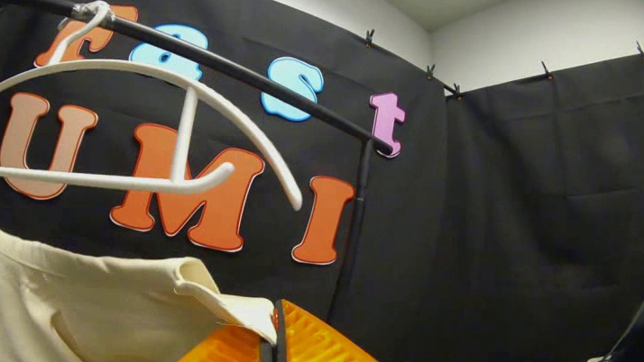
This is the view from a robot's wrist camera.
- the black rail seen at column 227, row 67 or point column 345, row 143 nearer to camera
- The black rail seen at column 227, row 67
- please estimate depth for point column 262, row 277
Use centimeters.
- 81.8 centimeters
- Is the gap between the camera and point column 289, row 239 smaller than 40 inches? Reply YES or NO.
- YES
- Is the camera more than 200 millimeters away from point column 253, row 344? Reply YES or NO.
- NO
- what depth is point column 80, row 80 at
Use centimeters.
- 57.1 centimeters
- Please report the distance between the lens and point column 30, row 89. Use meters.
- 0.467 meters
